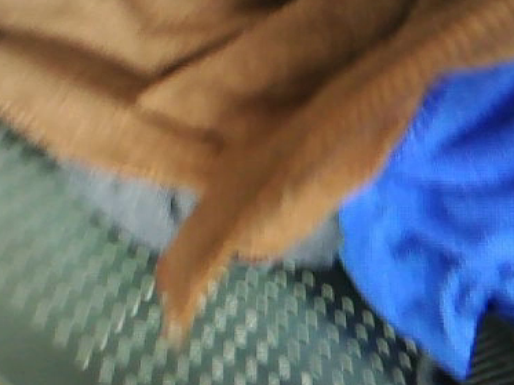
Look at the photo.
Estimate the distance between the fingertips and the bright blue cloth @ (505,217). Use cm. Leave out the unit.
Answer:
13.3
